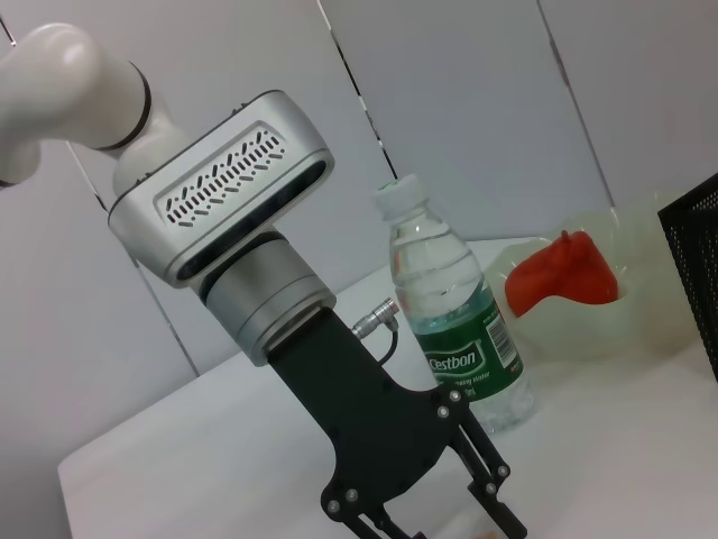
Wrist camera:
- Verify: width of the bottle > 9 cm? Yes or no?
- No.
- Of the bottle and the orange, which has the smaller depth?
- The bottle.
- how far is it the bottle at (453, 326) to the orange at (561, 280)
Measure in cm.
- 14 cm.
- how long is the thing, the bottle
Measure in cm.
- 18 cm.
